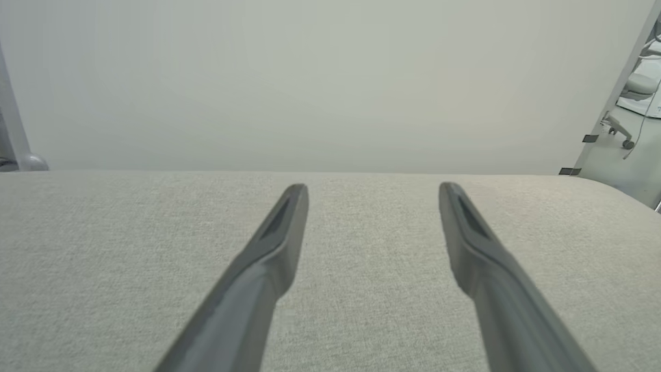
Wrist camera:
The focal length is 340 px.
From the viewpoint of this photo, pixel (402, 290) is 288mm away.
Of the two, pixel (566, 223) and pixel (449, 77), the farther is pixel (449, 77).
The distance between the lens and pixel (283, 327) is 250mm.
